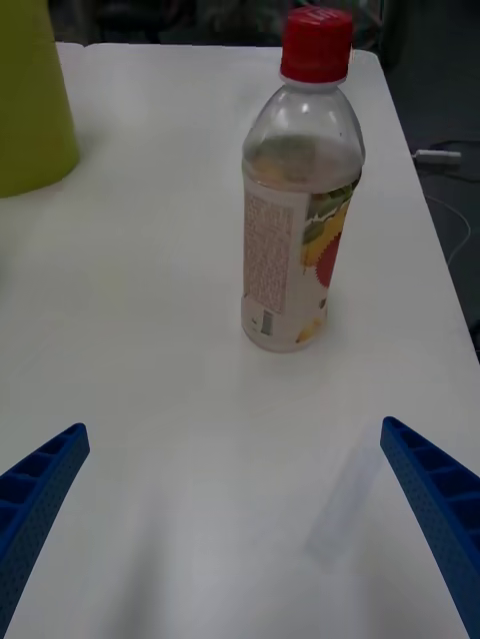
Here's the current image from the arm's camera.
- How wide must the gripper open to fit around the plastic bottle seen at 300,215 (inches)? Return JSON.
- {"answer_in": 2.5}
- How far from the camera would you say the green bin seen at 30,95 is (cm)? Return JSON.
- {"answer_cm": 39.8}
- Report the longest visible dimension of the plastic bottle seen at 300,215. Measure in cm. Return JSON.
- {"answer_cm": 21.0}
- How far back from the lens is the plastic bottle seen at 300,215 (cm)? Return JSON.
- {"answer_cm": 21.3}
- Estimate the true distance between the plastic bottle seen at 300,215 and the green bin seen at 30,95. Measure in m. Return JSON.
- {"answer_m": 0.354}
